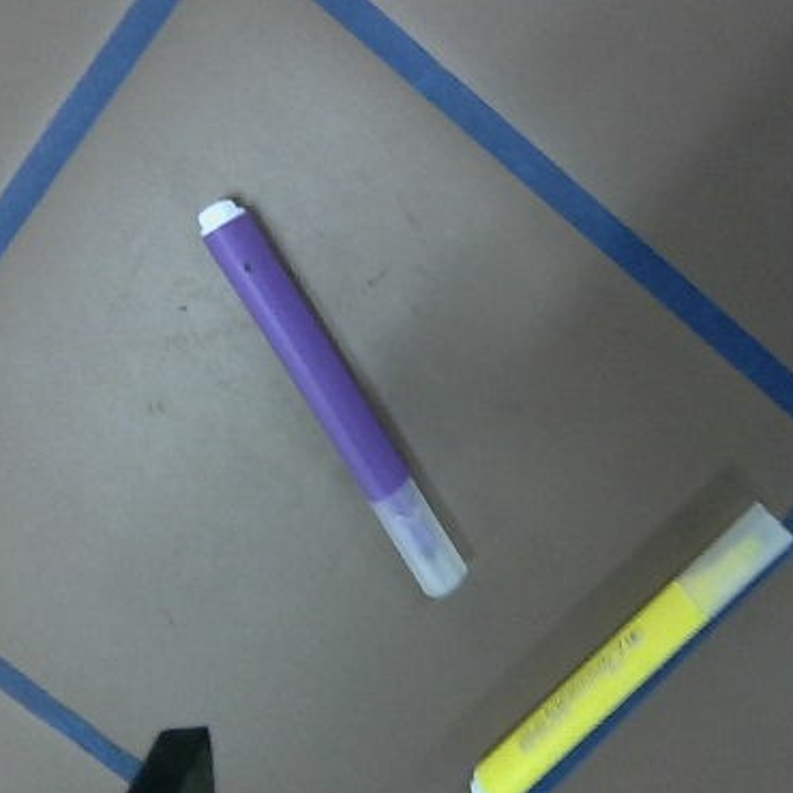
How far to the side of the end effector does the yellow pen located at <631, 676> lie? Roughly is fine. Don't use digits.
five centimetres to the right
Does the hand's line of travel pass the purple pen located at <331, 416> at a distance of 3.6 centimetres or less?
no
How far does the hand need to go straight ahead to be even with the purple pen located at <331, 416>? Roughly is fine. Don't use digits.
fourteen centimetres
